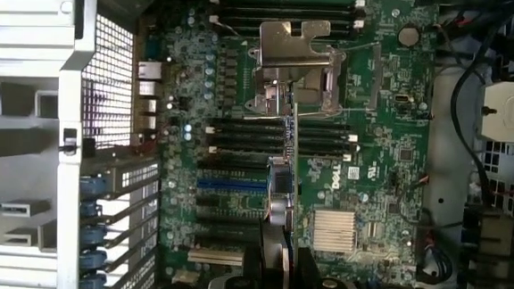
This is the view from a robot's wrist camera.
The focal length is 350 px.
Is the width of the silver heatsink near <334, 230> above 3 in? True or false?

False.

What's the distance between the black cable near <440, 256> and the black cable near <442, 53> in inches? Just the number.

8

